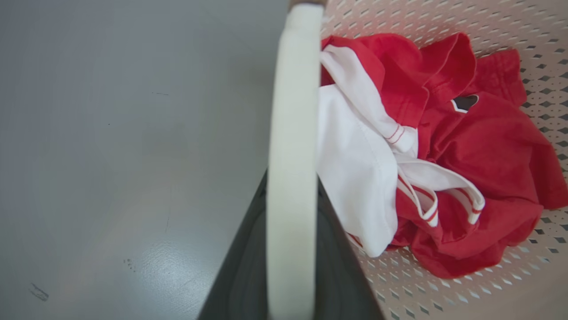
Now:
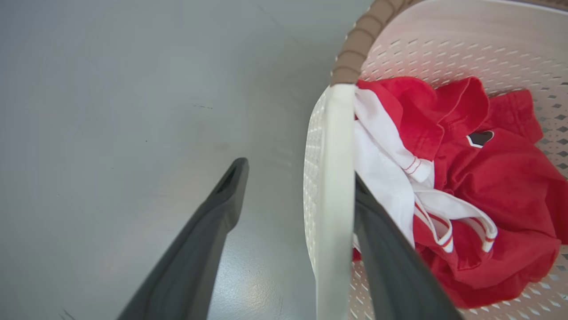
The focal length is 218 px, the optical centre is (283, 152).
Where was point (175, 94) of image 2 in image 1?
[158, 77]
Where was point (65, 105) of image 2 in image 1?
[55, 83]
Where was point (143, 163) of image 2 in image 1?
[127, 137]
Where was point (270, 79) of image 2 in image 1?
[240, 69]
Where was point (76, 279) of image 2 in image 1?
[59, 245]
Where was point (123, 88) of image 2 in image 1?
[110, 70]
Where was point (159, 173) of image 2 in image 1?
[142, 146]
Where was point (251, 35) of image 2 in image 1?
[225, 31]
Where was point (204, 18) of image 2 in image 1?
[185, 15]
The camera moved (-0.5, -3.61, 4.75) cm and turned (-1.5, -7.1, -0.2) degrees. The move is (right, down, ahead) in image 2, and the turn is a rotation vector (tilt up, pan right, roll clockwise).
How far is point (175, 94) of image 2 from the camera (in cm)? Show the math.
Match in image 1: (158, 77)
Lens distortion: small
Without the rotation = (158, 77) rotated by (1.5, 7.1, 0.2) degrees = (191, 75)
Shift in y = 75 - 94 = -19 px
Pixels from centre = 75 - 152 = -77 px
Depth = (focal length × move down - pixels from centre × move ahead) / shift = (218 × (-3.61) - (-77) × 4.75) / (-19) = (-786.98 - (-365.75)) / (-19) = -421.23 / (-19) = 22.2 cm
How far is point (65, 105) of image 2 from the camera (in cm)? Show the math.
Match in image 1: (55, 83)
Lens distortion: too large to triangulate
Estimated depth ≈ 20.4 cm
